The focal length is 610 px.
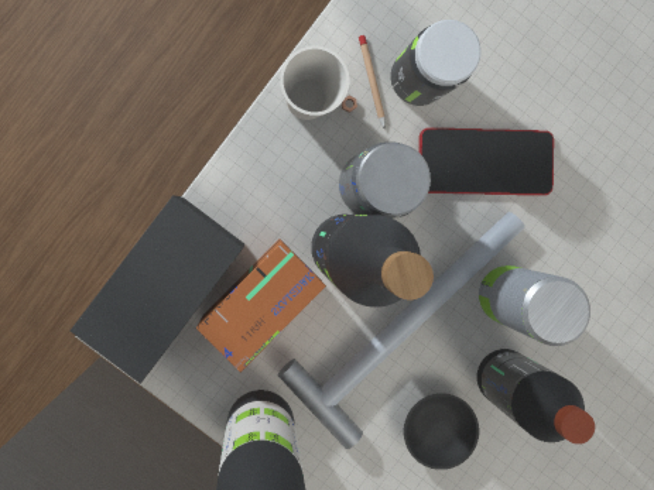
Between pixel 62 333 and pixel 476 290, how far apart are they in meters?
1.028

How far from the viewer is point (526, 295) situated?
59.8 cm

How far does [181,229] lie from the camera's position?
0.596 meters

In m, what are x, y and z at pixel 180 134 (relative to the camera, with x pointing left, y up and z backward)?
(0.339, 0.254, -1.375)

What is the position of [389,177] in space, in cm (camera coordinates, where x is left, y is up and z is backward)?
(-5.8, 6.4, -57.3)

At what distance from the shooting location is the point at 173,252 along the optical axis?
59.6cm

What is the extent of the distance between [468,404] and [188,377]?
31.1cm

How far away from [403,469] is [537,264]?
0.278 m

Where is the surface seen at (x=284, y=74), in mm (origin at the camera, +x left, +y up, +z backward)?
(41, 167, -587)

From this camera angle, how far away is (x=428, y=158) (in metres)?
0.692

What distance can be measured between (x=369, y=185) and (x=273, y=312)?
16.1 centimetres

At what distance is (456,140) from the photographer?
694 millimetres

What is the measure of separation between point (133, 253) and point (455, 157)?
1.204 feet

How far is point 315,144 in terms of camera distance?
2.249 feet

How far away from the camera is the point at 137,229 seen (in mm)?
1377

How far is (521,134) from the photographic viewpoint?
0.702 m

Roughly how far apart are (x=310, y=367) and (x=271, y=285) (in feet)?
0.441

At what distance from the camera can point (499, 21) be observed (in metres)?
0.701
